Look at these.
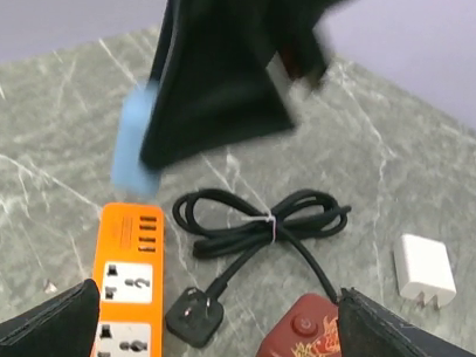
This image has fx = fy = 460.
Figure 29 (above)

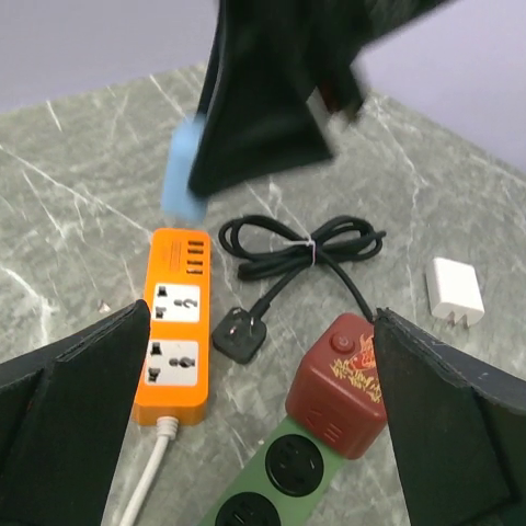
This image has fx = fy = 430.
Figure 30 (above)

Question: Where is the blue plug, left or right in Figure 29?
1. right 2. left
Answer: 2

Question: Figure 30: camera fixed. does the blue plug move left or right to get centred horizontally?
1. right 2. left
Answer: 1

